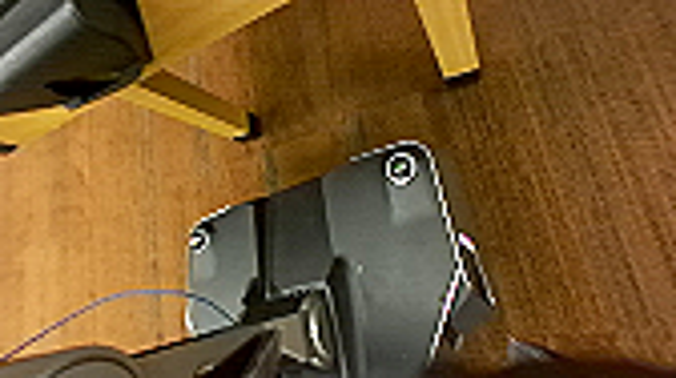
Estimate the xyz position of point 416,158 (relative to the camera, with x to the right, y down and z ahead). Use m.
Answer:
(0.139, -0.053, 0.636)

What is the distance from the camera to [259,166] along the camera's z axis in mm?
1186

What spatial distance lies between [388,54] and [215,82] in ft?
2.240

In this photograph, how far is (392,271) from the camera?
0.614 metres

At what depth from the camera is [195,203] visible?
131.9cm

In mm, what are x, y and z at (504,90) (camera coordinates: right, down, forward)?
(390, -229, 844)

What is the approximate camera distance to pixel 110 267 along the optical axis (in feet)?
5.063

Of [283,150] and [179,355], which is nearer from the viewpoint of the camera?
[179,355]

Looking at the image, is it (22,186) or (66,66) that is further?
(22,186)

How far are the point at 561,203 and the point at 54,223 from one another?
2.185 m

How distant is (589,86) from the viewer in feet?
2.512

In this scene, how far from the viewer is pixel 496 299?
0.791m

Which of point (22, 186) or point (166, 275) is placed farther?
point (22, 186)

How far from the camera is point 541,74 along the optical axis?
81.2 cm

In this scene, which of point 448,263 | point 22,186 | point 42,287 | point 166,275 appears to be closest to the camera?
point 448,263

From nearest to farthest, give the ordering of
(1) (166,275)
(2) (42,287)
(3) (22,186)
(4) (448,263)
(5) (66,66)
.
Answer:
1. (5) (66,66)
2. (4) (448,263)
3. (1) (166,275)
4. (2) (42,287)
5. (3) (22,186)

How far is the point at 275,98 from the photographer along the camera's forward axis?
1.185 m

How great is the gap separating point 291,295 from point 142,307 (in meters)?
1.051

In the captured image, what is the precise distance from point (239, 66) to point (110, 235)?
3.084ft

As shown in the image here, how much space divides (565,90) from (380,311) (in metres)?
0.621

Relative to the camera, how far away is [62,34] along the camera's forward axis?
0.304 m

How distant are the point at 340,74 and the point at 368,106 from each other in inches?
5.76

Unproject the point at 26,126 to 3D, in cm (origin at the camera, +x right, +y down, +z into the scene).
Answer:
(-51.2, -10.3, 59.6)
